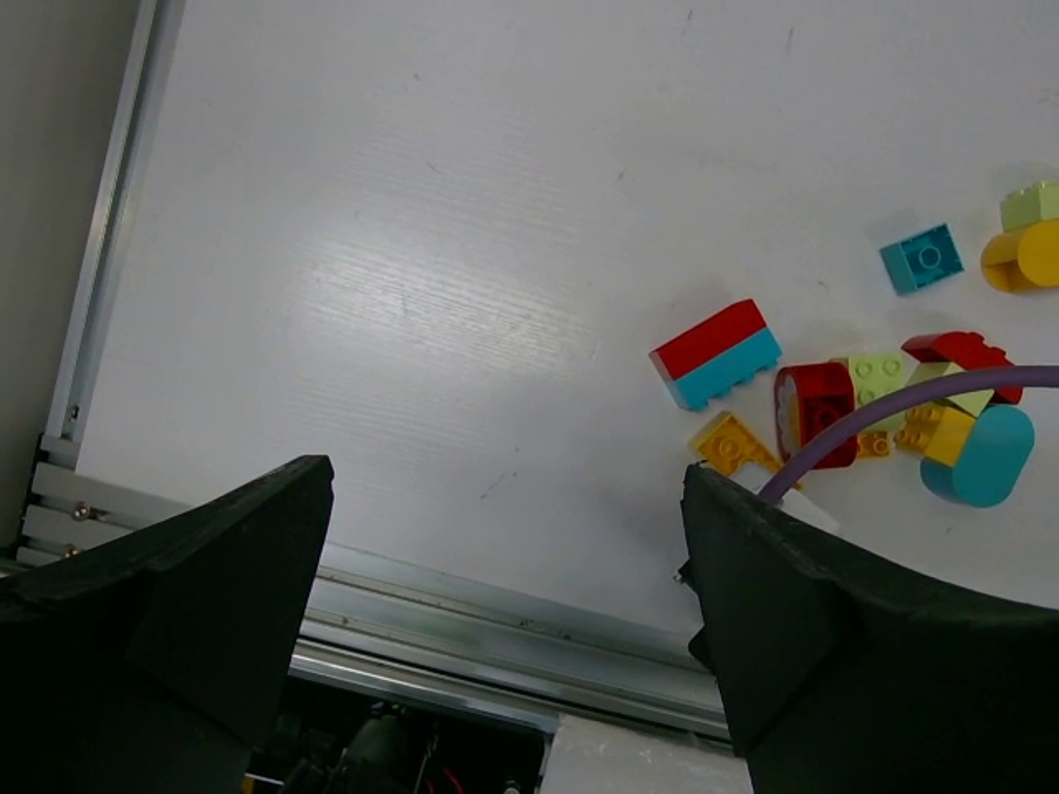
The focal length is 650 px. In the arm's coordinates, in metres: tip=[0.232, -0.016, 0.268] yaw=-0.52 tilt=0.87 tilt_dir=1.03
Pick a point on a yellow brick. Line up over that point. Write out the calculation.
Yellow brick: at (935, 430)
Going straight down, the gripper lands at: (512, 425)
Gap right in the image ≈ 0.249 m
Gap up in the image ≈ -0.002 m
Image right, in the arm's axes = (cos(yaw), sin(yaw)) = (cos(-0.52), sin(-0.52)) = (0.868, -0.497)
Image up, in the arm's axes = (-sin(yaw), cos(yaw)) = (0.497, 0.868)
Move = gap right × image right + gap up × image up = 0.249 × (0.868, -0.497) + (-0.002) × (0.497, 0.868) = (0.215, -0.125) m
Target = tip + move = (0.232, -0.016) + (0.215, -0.125) = (0.447, -0.141) m
Distance to move = √(0.215² + (-0.125)²) = 0.249 m
Lined up before the move (within 0.02 m)? 0.249 ≥ 0.02, so no
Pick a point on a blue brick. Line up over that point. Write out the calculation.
Blue brick: at (920, 260)
Going straight down, the gripper lands at: (512, 425)
Gap right in the image ≈ 0.243 m
Gap up in the image ≈ 0.100 m
Image right, in the arm's axes = (cos(yaw), sin(yaw)) = (cos(-0.52), sin(-0.52)) = (0.868, -0.497)
Image up, in the arm's axes = (-sin(yaw), cos(yaw)) = (0.497, 0.868)
Move = gap right × image right + gap up × image up = 0.243 × (0.868, -0.497) + 0.100 × (0.497, 0.868) = (0.261, -0.034) m
Target = tip + move = (0.232, -0.016) + (0.261, -0.034) = (0.493, -0.050) m
Distance to move = √(0.261² + (-0.034)²) = 0.263 m
Lined up before the move (within 0.02 m)? 0.263 ≥ 0.02, so no
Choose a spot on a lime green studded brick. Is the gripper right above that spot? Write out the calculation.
Lime green studded brick: at (1031, 205)
Going straight down, the gripper lands at: (512, 425)
Gap right in the image ≈ 0.307 m
Gap up in the image ≈ 0.132 m
Image right, in the arm's axes = (cos(yaw), sin(yaw)) = (cos(-0.52), sin(-0.52)) = (0.868, -0.497)
Image up, in the arm's axes = (-sin(yaw), cos(yaw)) = (0.497, 0.868)
Move = gap right × image right + gap up × image up = 0.307 × (0.868, -0.497) + 0.132 × (0.497, 0.868) = (0.332, -0.038) m
Target = tip + move = (0.232, -0.016) + (0.332, -0.038) = (0.564, -0.054) m
Distance to move = √(0.332² + (-0.038)²) = 0.334 m
Lined up (within 0.02 m)? 0.334 ≥ 0.02, so no
